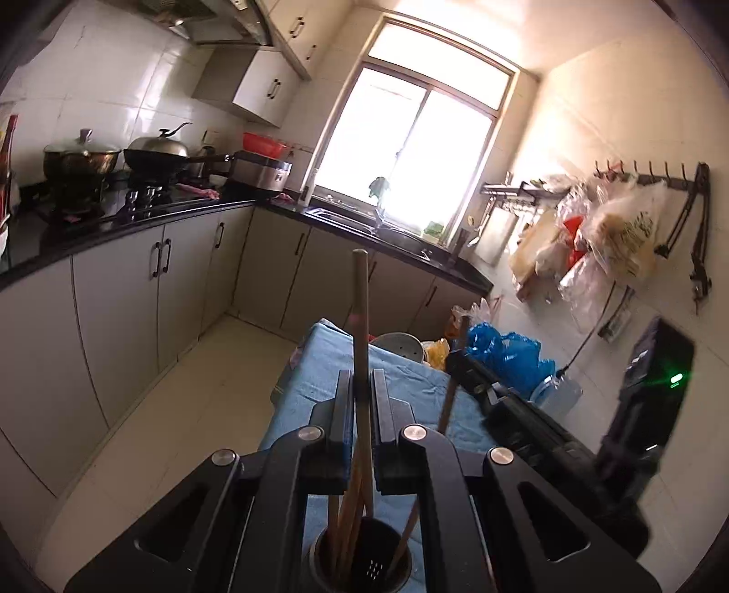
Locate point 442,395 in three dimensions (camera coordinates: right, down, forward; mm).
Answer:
(178, 198, 575)

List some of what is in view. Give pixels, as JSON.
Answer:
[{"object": "dark round utensil holder", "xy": [365, 564]}, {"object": "wooden chopstick", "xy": [360, 319]}]

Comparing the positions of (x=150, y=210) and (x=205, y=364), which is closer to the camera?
(x=150, y=210)

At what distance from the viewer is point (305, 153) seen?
1.79 meters

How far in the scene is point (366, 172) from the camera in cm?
193.3

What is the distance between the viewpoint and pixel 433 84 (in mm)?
1600

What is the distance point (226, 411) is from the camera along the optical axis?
1068mm

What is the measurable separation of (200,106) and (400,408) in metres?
1.82

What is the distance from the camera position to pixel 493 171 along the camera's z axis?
5.688ft

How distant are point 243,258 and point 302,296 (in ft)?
1.40

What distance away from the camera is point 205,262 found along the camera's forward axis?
113.4 centimetres

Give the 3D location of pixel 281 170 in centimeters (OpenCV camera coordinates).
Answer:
(-45.2, -76.1, 140.8)

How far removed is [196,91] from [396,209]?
1608 millimetres

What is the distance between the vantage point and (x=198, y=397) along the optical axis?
1.05 metres

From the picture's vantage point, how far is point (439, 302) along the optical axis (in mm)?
1564

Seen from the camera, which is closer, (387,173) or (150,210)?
(150,210)

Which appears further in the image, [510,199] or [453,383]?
[510,199]

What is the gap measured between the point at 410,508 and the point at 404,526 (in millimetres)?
32
